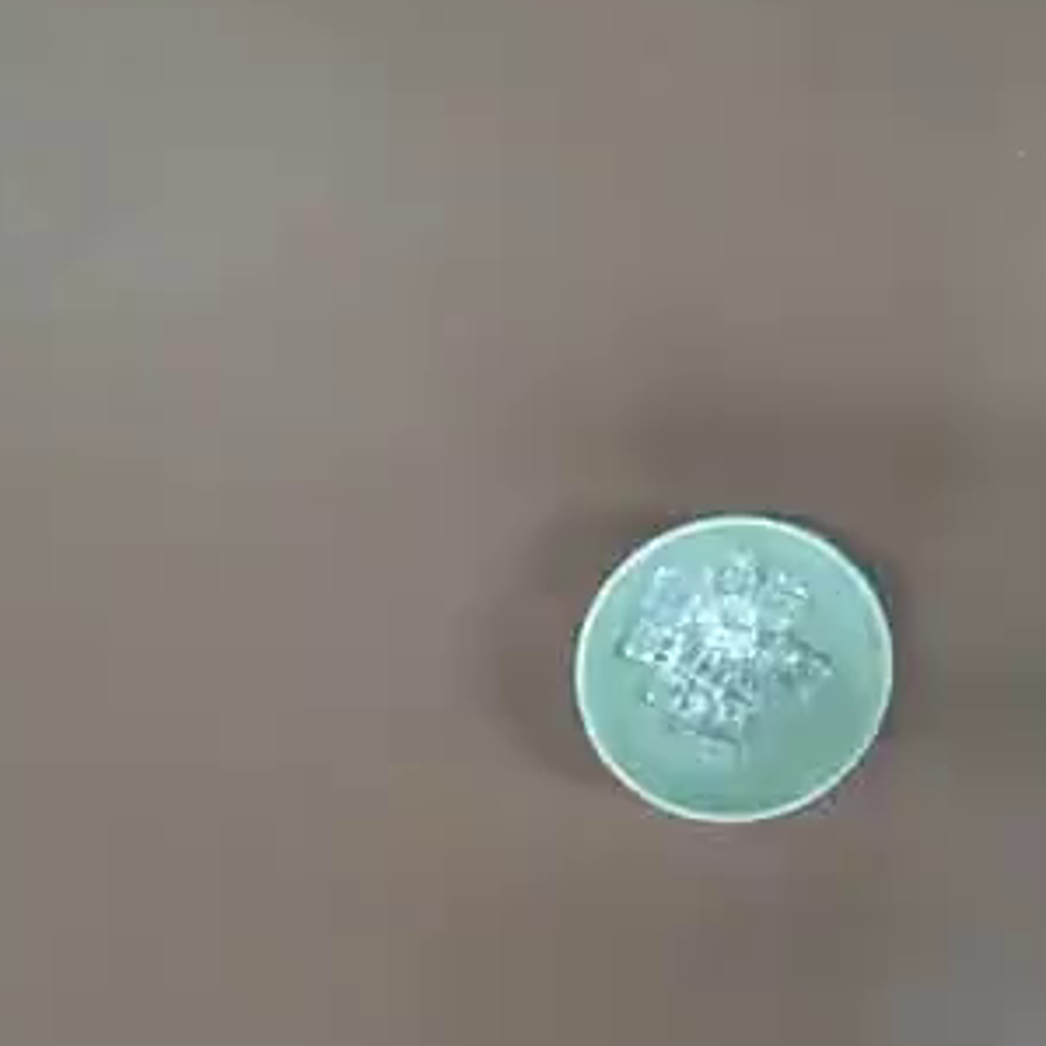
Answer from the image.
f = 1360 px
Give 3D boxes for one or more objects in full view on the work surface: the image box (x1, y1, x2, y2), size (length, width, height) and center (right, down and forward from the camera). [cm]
- light green bowl: [574, 514, 896, 822]; [11.8, 11.6, 5.4]; [8.3, 5.5, 53.8] cm

